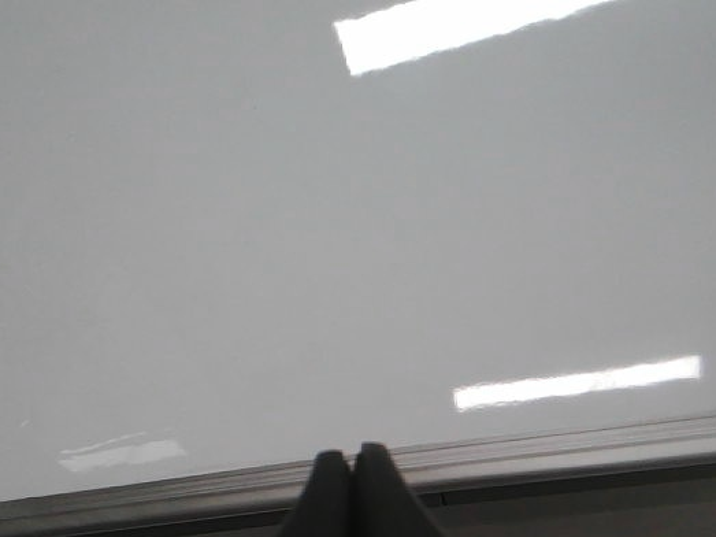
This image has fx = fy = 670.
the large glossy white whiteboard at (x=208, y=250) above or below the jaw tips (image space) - above
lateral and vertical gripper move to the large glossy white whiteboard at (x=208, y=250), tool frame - 7.5 cm to the left, 2.2 cm down
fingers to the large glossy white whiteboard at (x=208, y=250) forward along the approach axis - 24.7 cm
